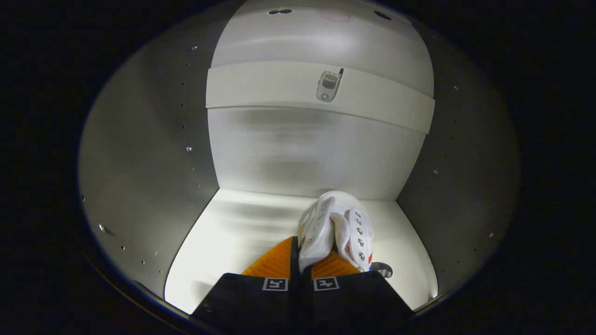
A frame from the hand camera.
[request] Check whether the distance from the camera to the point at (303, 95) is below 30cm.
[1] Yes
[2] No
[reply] [1] Yes
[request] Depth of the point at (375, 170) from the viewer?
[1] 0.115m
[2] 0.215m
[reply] [2] 0.215m
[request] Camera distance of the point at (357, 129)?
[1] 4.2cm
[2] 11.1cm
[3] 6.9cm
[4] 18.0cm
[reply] [4] 18.0cm
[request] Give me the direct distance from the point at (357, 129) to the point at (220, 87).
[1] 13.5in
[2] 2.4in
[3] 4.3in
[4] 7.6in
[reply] [4] 7.6in
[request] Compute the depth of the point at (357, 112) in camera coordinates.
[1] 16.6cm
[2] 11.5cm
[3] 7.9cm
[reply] [1] 16.6cm
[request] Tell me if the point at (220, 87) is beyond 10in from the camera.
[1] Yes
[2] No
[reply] [2] No
